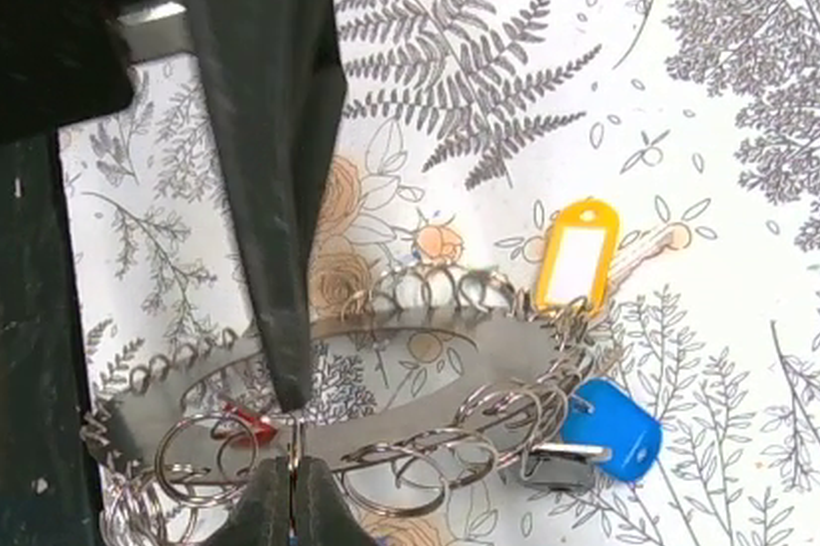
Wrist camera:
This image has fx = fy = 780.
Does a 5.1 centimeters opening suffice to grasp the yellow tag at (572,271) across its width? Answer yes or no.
Yes
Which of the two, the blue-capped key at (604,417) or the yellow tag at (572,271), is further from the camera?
The yellow tag
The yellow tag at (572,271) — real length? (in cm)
Approx. 3.8 centimeters
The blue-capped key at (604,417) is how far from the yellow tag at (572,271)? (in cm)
Approx. 6.0 centimeters
